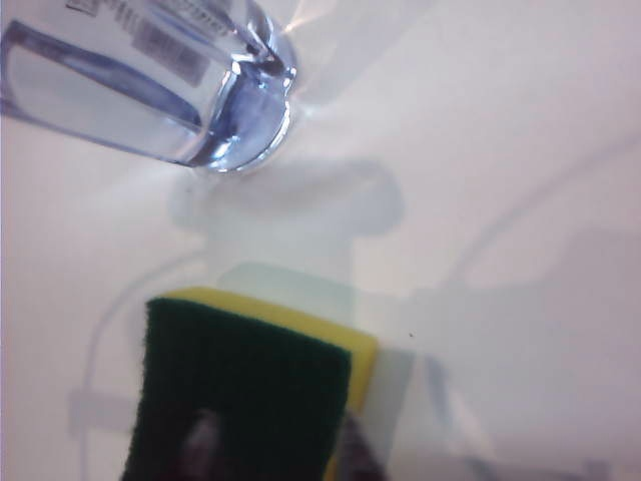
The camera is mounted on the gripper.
gripper advance to level with the sponge at (251, 392) - 3 centimeters
the sponge at (251, 392) left-right relation to gripper - left
